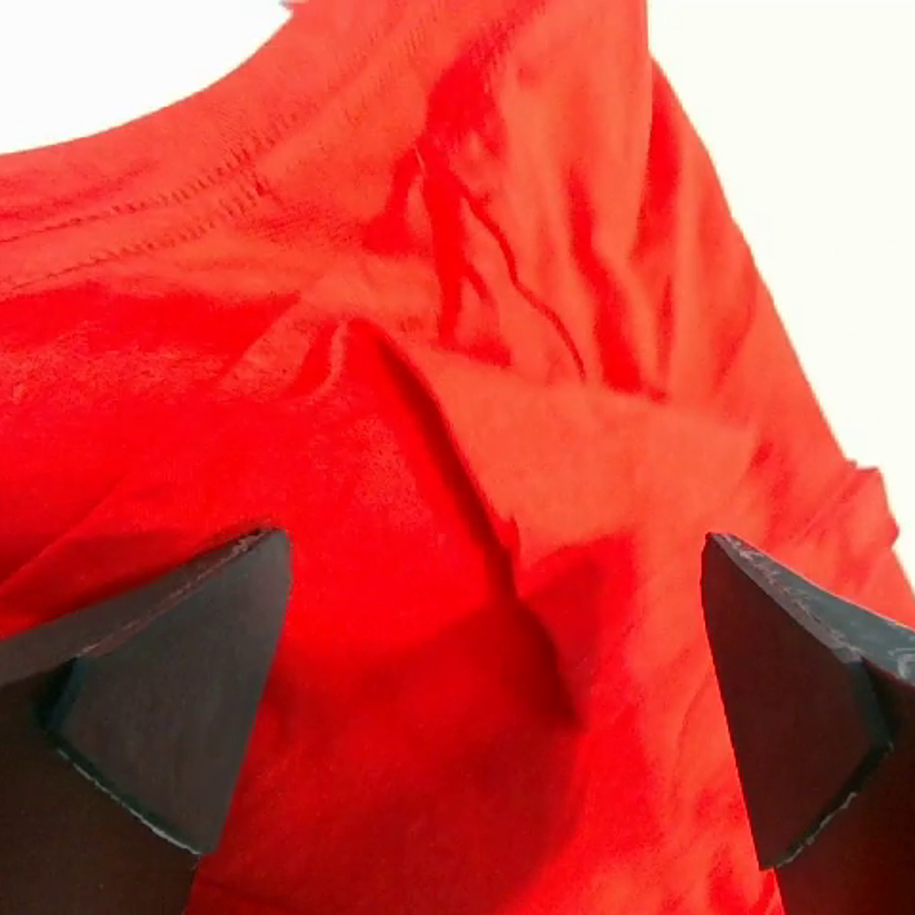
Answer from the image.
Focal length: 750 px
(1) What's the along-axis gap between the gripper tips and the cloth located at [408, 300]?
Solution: roughly 51 mm
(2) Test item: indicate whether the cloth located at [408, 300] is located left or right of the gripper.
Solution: left
